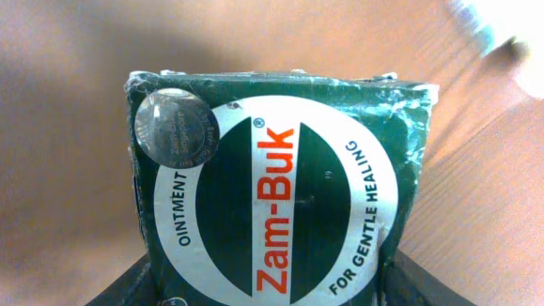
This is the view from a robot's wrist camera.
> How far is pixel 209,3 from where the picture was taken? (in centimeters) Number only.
22.7
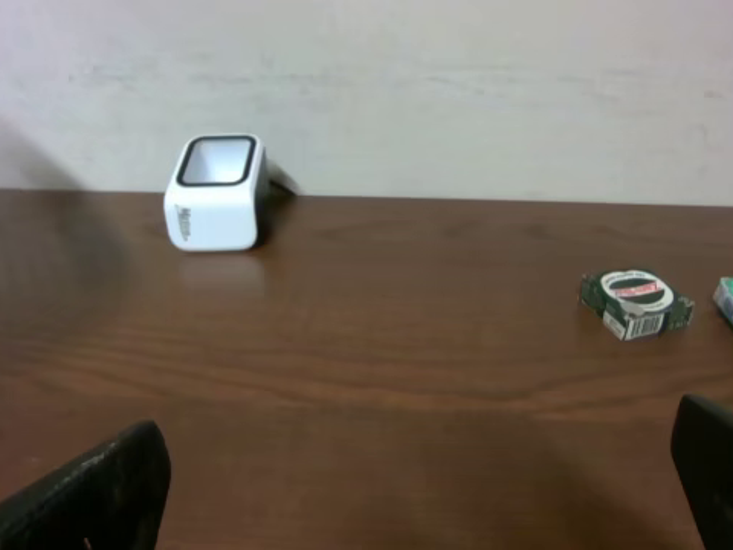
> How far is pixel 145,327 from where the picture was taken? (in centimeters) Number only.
41.2
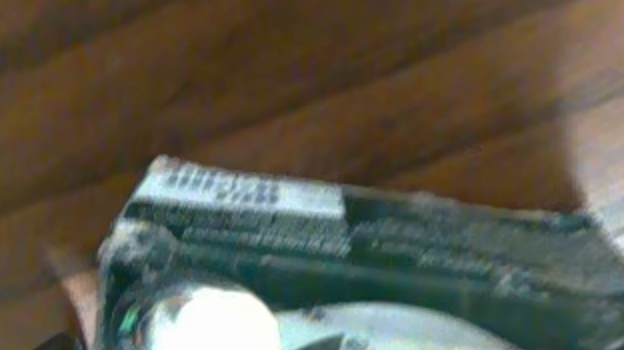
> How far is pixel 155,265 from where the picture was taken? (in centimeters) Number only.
6.7
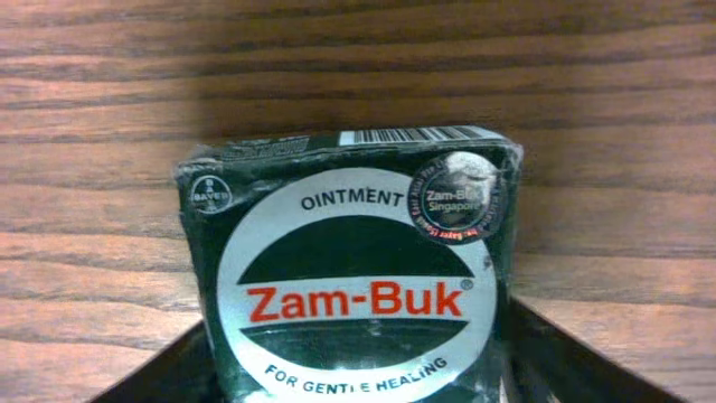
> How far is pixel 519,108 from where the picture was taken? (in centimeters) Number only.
8.4
